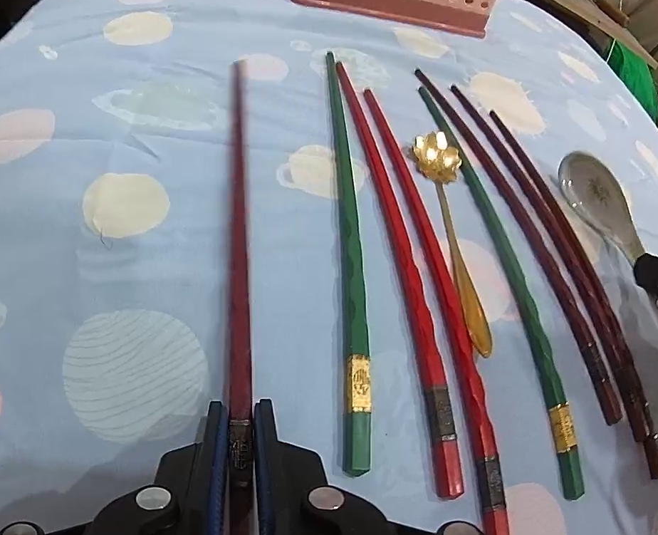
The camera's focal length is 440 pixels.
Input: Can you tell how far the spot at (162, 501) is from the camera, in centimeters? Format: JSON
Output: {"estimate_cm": 6.6}
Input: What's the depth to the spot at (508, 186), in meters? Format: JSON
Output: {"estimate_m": 0.225}
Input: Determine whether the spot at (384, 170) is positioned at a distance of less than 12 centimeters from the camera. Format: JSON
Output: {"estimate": false}
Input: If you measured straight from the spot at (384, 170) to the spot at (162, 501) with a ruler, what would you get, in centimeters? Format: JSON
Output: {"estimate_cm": 17.0}
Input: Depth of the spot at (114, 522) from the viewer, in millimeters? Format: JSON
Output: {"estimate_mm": 58}
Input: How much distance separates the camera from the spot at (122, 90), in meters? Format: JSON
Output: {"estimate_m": 0.198}
